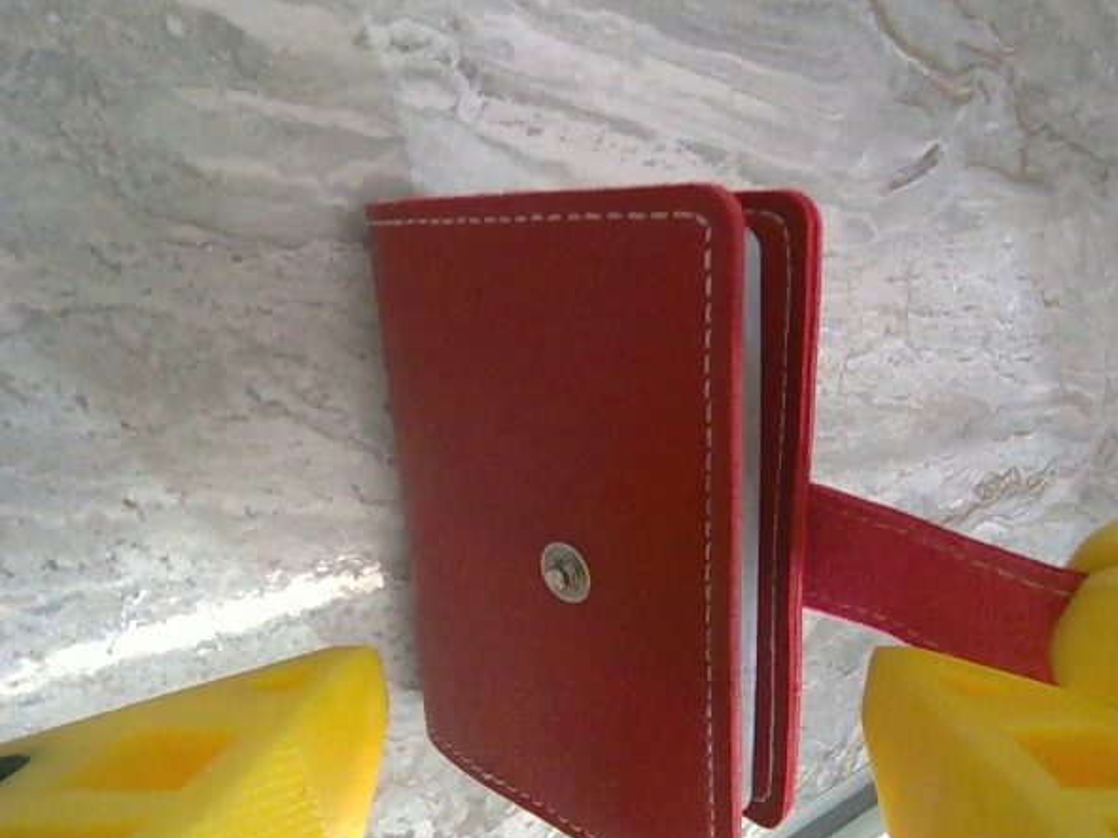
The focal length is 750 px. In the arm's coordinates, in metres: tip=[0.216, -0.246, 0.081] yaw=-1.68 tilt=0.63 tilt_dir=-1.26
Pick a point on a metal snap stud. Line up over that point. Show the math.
Metal snap stud: pixel (564, 570)
Going straight down, the gripper lands at: (521, 599)
Offset right in the picture: about 0.004 m
Offset up in the picture: about 0.007 m
Picture right, in the arm's axes = (cos(yaw), sin(yaw)) = (cos(-1.68), sin(-1.68)) = (-0.109, -0.994)
Picture up, in the arm's axes = (-sin(yaw), cos(yaw)) = (0.994, -0.109)
Move = offset right * picture right + offset up * picture up = 0.004 * (-0.109, -0.994) + 0.007 * (0.994, -0.109) = (0.007, -0.005) m
Goal = tip + move = (0.216, -0.246) + (0.007, -0.005) = (0.223, -0.251) m
Length of the move = sqrt(0.007^2 + (-0.005)^2) = 0.009 m
Lined up already (within 0.02 m)? 0.009 < 0.02, so yes
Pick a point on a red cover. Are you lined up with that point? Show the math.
Red cover: pixel (564, 343)
Going straight down, the gripper lands at: (521, 599)
Offset right in the picture: about 0.002 m
Offset up in the picture: about 0.042 m
Picture right, in the arm's axes = (cos(yaw), sin(yaw)) = (cos(-1.68), sin(-1.68)) = (-0.109, -0.994)
Picture up, in the arm's axes = (-sin(yaw), cos(yaw)) = (0.994, -0.109)
Move = offset right * picture right + offset up * picture up = 0.002 * (-0.109, -0.994) + 0.042 * (0.994, -0.109) = (0.042, -0.007) m
Goal = tip + move = (0.216, -0.246) + (0.042, -0.007) = (0.258, -0.253) m
Length of the move = sqrt(0.042^2 + (-0.007)^2) = 0.043 m
Lined up (within 0.02 m)? 0.043 >= 0.02, so no
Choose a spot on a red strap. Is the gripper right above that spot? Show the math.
Red strap: pixel (890, 570)
Going straight down, the gripper lands at: (521, 599)
Offset right in the picture: about 0.038 m
Offset up in the picture: about 0.010 m
Picture right, in the arm's axes = (cos(yaw), sin(yaw)) = (cos(-1.68), sin(-1.68)) = (-0.109, -0.994)
Picture up, in the arm's axes = (-sin(yaw), cos(yaw)) = (0.994, -0.109)
Move = offset right * picture right + offset up * picture up = 0.038 * (-0.109, -0.994) + 0.010 * (0.994, -0.109) = (0.006, -0.039) m
Goal = tip + move = (0.216, -0.246) + (0.006, -0.039) = (0.222, -0.285) m
Length of the move = sqrt(0.006^2 + (-0.039)^2) = 0.039 m
Lined up (within 0.02 m)? 0.039 >= 0.02, so no
